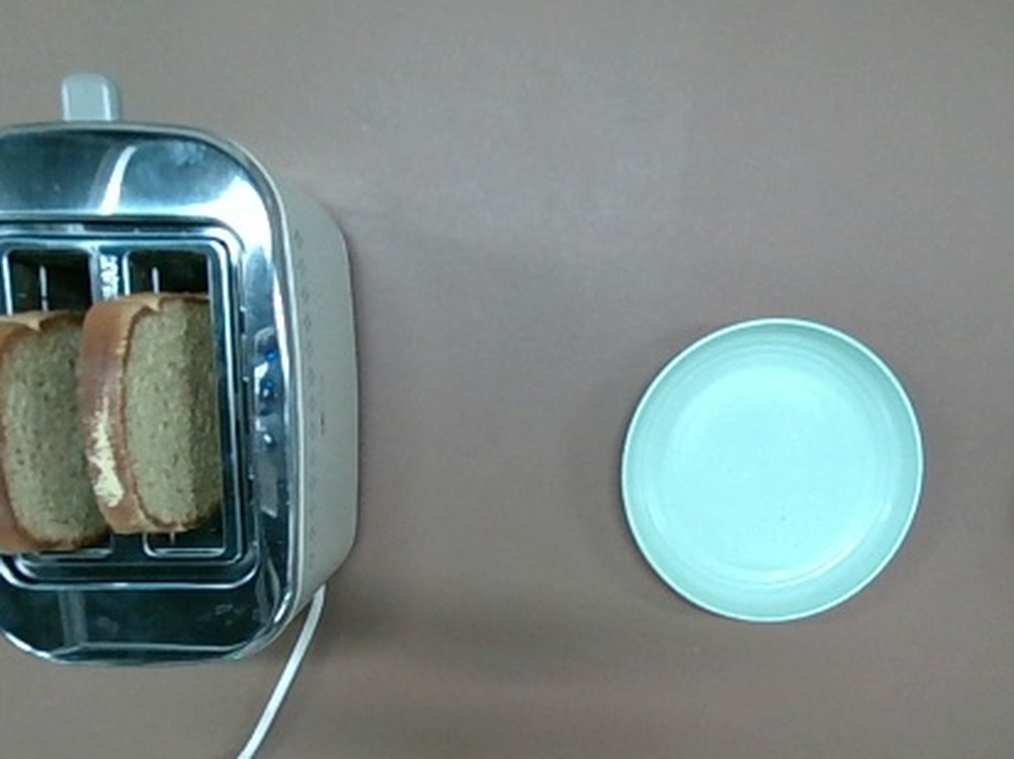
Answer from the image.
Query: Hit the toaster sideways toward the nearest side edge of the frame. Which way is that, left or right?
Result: left
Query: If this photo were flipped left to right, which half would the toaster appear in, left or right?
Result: right
